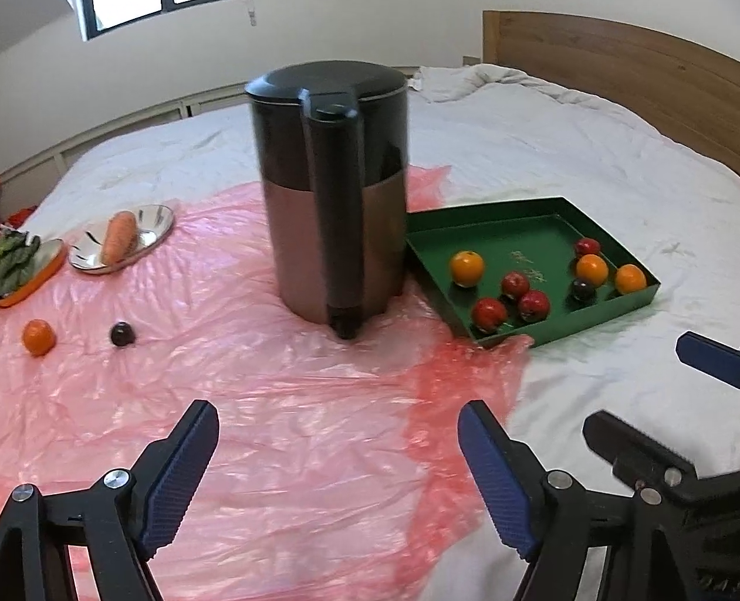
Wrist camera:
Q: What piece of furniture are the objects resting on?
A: A bed
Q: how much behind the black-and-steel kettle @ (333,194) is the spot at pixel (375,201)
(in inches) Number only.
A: 3.0
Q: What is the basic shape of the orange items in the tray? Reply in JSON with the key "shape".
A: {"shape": "round"}
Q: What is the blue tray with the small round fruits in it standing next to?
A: The tray is actually green, and it stands next to a tall dark container with a handle.
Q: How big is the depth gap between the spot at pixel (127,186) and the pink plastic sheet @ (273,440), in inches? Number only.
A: 16.7
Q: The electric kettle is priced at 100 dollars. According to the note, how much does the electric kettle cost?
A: 100 dollars
